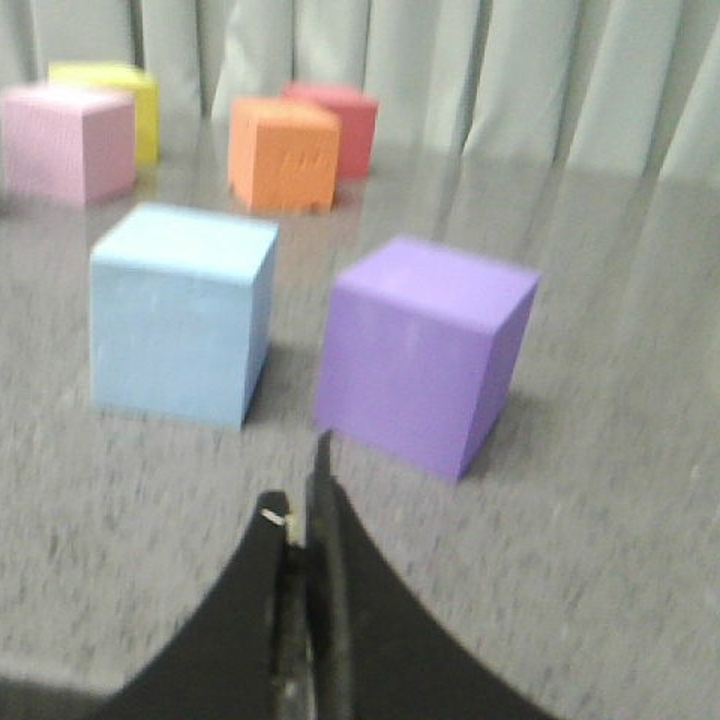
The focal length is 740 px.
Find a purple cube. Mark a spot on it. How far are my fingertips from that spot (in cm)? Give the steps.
Where the fingertips would meet: pixel (308, 545), depth ≈ 11.7 cm
Purple cube: pixel (429, 318), depth ≈ 24.5 cm
Ahead = object depth - fingertip depth = 24.5 - 11.7 = 12.8 cm
Right of the fingertips ≈ 4.4 cm
Down from the fingertips ≈ -4.0 cm
Total distance = sqrt(ahead^2 + right^2 + down^2) = sqrt(12.8^2 + 4.4^2 + (-4.0)^2) = 14.1 cm
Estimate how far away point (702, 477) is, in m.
0.28
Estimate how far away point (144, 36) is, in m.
0.72
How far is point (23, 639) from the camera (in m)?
0.19
